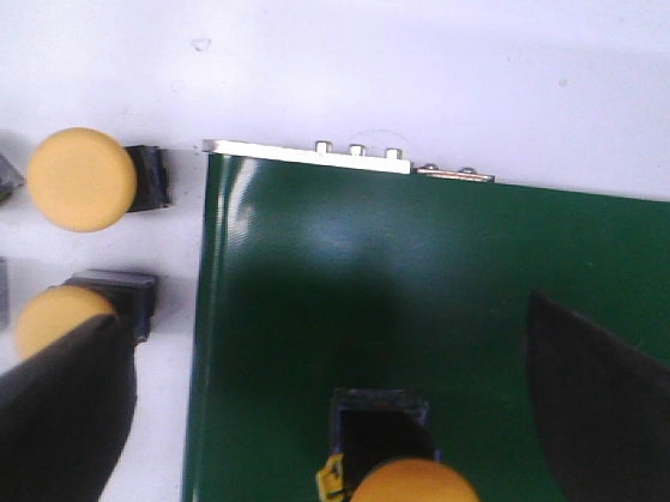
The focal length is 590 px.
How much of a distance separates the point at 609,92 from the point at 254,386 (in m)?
0.224

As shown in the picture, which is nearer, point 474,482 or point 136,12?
point 474,482

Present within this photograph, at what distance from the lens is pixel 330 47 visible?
28.3 centimetres

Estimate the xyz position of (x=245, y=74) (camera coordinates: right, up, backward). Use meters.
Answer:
(-0.044, 0.086, -0.281)

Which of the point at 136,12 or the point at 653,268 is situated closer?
the point at 653,268

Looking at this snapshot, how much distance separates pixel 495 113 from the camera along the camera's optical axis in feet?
0.958

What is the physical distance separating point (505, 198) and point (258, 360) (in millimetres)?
114

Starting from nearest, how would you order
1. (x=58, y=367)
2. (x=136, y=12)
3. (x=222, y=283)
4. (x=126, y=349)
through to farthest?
(x=58, y=367) → (x=126, y=349) → (x=222, y=283) → (x=136, y=12)

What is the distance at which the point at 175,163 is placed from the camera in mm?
284

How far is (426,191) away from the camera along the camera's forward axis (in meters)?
0.225

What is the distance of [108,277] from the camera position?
0.891 feet

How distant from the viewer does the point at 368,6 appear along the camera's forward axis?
11.09 inches

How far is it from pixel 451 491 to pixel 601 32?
242 mm

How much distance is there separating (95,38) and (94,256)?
0.104 m

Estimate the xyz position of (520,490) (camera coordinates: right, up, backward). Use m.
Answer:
(0.074, -0.095, -0.244)

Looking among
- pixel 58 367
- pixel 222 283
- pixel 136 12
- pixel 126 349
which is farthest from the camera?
pixel 136 12

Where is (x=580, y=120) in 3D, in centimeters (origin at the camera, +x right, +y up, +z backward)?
(12.3, 6.6, -29.5)

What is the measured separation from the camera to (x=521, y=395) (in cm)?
24.0

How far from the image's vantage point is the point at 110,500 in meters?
0.303

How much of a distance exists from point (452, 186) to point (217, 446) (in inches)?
5.32

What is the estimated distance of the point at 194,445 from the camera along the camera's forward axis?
9.19 inches

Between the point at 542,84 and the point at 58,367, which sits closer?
the point at 58,367

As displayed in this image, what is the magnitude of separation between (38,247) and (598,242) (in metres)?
0.251
